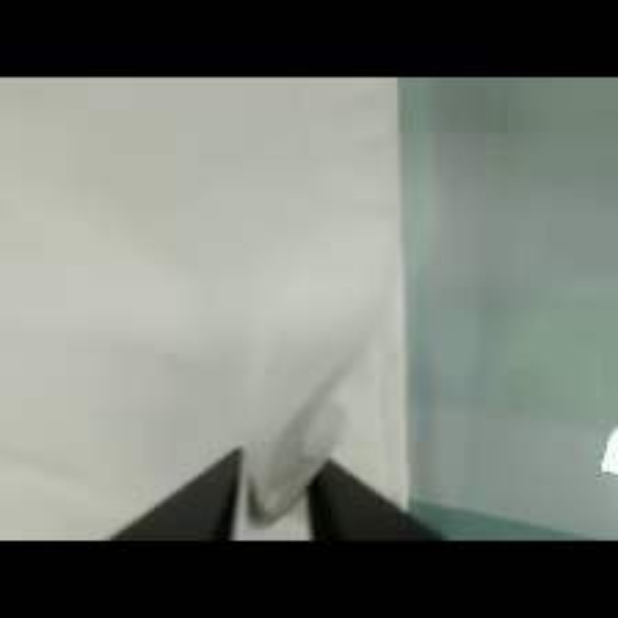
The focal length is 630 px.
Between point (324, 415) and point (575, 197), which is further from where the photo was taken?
point (324, 415)

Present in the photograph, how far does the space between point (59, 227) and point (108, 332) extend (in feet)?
0.149

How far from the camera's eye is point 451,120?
0.533ft

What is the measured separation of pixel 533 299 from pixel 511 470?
6.5 cm

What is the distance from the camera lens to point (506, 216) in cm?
17.0

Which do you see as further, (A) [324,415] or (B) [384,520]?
(A) [324,415]

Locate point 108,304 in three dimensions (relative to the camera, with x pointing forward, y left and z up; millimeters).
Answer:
(245, 62, 15)

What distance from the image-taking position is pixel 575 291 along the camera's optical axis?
173 mm

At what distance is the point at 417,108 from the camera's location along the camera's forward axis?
0.164m

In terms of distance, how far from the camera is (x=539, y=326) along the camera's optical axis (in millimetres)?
182

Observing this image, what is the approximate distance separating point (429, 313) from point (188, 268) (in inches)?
3.27

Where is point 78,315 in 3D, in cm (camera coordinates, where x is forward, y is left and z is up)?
(25.5, 7.6, 1.1)

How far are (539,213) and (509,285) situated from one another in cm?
2.2

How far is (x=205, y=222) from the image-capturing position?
0.207 m

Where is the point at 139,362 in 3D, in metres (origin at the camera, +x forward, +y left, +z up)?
(0.257, 0.052, -0.008)

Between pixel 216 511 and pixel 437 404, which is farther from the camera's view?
pixel 437 404

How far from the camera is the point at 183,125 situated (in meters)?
0.193

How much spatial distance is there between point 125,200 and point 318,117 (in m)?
0.076

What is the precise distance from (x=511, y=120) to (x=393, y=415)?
4.13 inches

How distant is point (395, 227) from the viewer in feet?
0.601

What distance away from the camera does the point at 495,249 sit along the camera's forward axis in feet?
0.575
